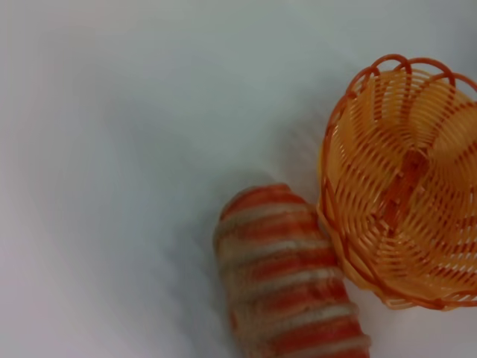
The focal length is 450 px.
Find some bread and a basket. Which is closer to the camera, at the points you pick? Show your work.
Bread: at (287, 277), depth ≈ 21.0 cm
Basket: at (402, 194), depth ≈ 28.2 cm
Comparison: 21.0 < 28.2
Answer: bread
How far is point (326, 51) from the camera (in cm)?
34.9
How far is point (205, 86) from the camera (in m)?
0.297
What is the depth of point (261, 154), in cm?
28.5
